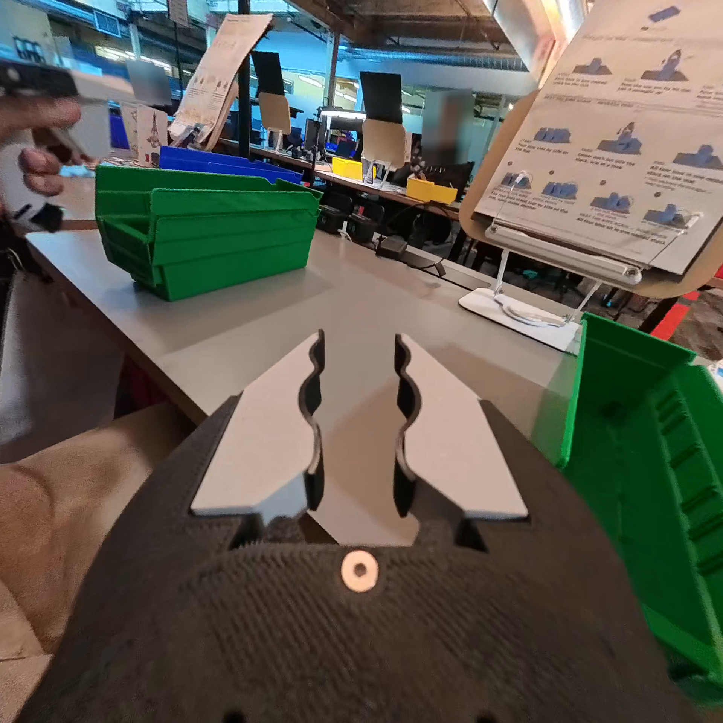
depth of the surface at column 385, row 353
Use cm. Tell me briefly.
Somewhere near 38.4 centimeters.

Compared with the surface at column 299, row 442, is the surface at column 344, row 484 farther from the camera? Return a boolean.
true

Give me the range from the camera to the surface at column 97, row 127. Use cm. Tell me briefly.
Estimated at 26.3 centimeters.

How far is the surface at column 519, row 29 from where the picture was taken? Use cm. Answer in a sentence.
The depth is 388.7 centimeters.

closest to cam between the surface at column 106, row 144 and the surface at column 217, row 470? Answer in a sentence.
The nearer one is the surface at column 217, row 470.

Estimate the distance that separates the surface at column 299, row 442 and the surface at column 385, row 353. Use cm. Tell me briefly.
About 31.2 centimeters, straight-line.

